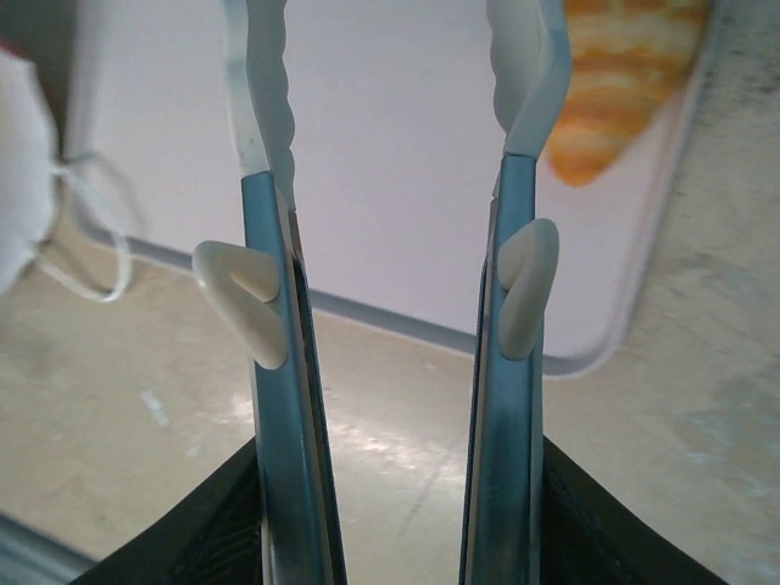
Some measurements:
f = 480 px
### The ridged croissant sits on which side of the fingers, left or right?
Confirmed: right.

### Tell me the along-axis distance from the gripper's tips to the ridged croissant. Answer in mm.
Roughly 157 mm.

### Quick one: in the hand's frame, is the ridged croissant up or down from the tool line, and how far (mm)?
Estimate: 71 mm up.

